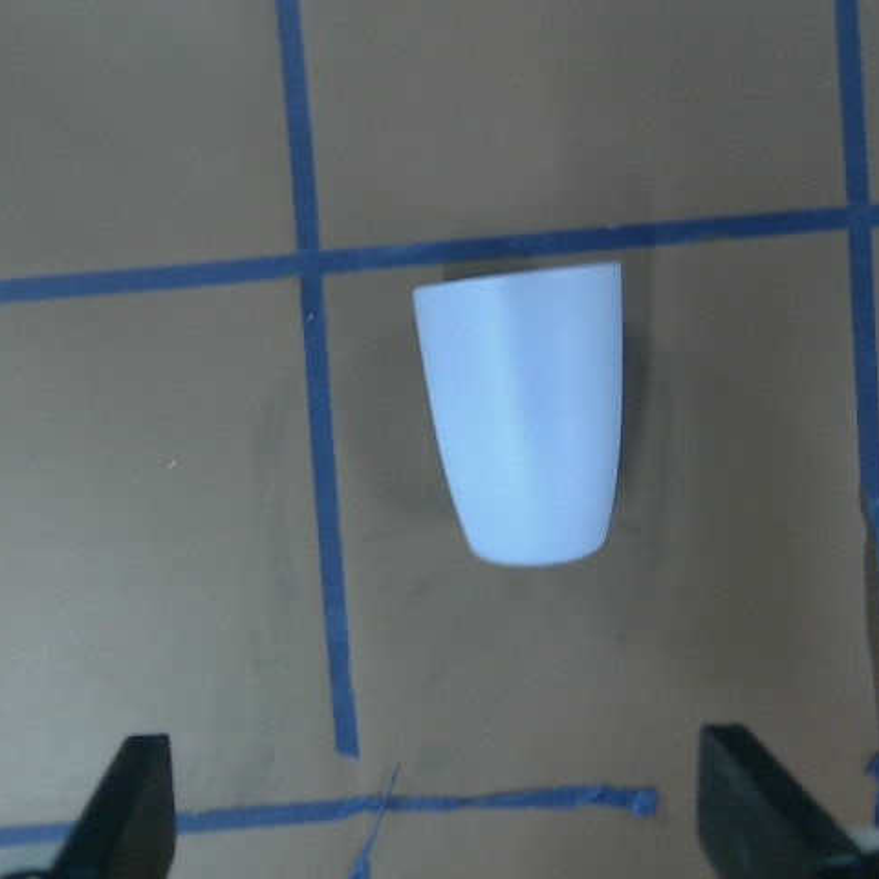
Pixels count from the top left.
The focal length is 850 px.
The pale blue-white cup: lateral and vertical shift needed to align the TCP? Report lengths in cm.
=> right 4.1 cm; up 7.6 cm
Robot self-check: advance 20 cm in gripper direction; still short of the pale blue-white cup? Yes or no?
=> no
